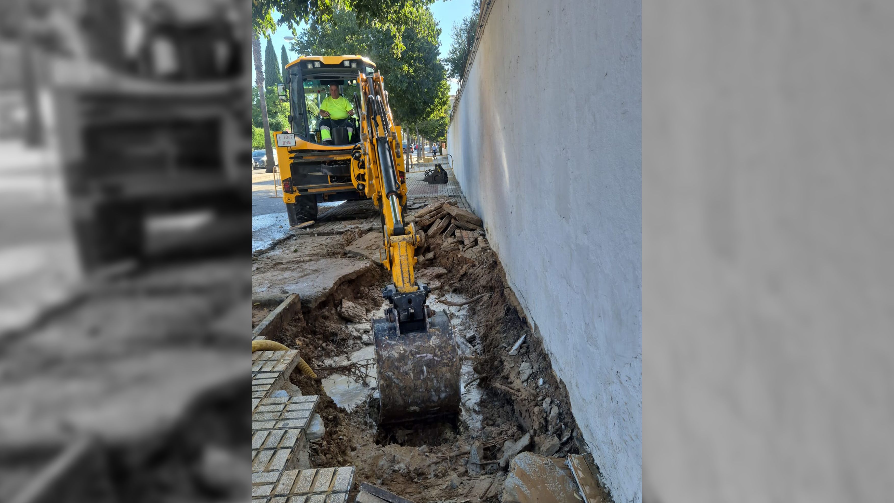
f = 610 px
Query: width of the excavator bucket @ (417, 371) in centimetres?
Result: ~63 cm
